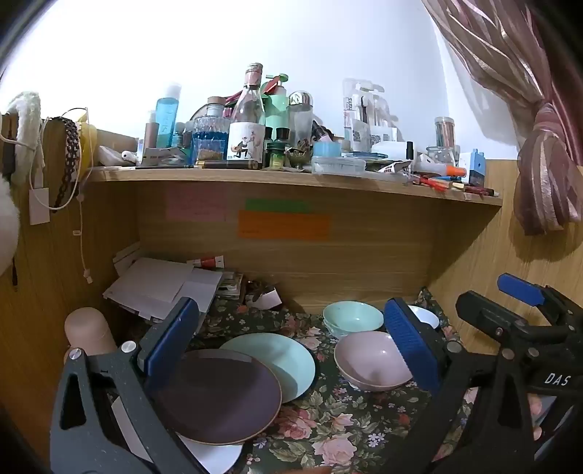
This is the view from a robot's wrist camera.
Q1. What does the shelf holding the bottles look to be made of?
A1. Wood.

Q2. From the camera's point of view, is the wooden shelf at (292, 179) or the mint bowl at (352, 317) farther away?
A2. the mint bowl

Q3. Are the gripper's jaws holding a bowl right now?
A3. No, they're open and empty.

Q4. Estimate the camera's range to the mint green plate at (284, 361).
A4. ~379 millimetres

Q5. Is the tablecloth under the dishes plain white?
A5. No, it's dark with a floral pattern.

